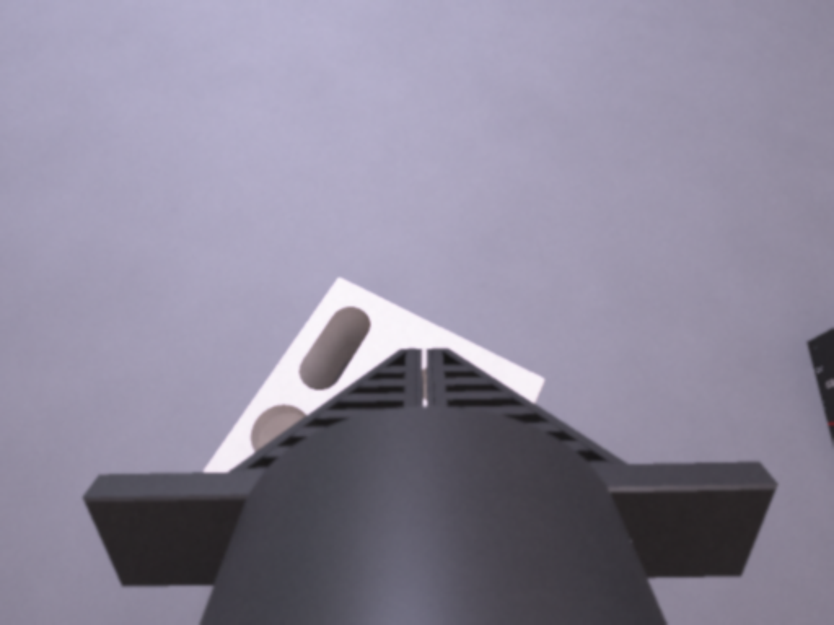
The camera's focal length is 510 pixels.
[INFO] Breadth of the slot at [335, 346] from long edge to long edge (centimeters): 1.7
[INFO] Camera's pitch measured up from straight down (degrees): 27
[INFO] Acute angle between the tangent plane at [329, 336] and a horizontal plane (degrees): 90
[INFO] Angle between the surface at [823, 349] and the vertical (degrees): 0
